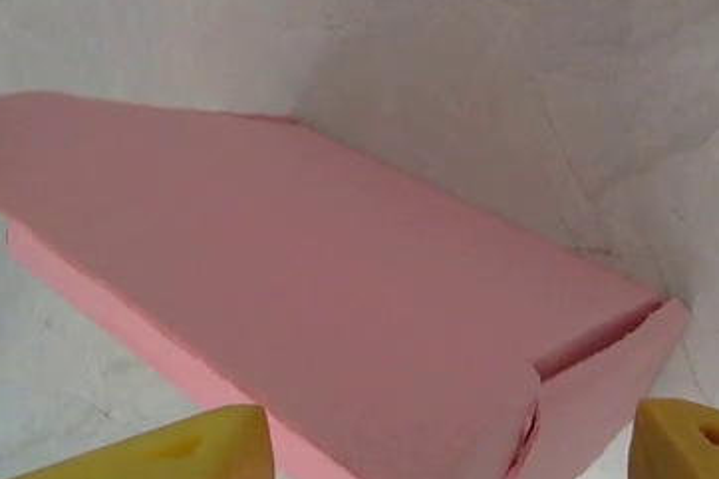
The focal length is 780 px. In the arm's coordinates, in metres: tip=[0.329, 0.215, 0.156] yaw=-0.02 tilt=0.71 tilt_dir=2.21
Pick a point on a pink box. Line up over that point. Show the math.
Pink box: pixel (441, 366)
Where the gripper would land: (654, 330)
Gap right in the picture ~ -0.021 m
Gap up in the picture ~ 0.002 m
Picture right, in the arm's axes = (cos(yaw), sin(yaw)) = (cos(-0.02), sin(-0.02)) = (1.000, -0.020)
Picture up, in the arm's axes = (-sin(yaw), cos(yaw)) = (0.020, 1.000)
Move = gap right * picture right + gap up * picture up = -0.021 * (1.000, -0.020) + 0.002 * (0.020, 1.000) = (-0.021, 0.002) m
New position = tip + move = (0.329, 0.215) + (-0.021, 0.002) = (0.308, 0.217) m
Length of the move = sqrt((-0.021)**2 + 0.002**2) = 0.021 m
Lined up already (within 0.02 m)? 0.021 >= 0.02, so no
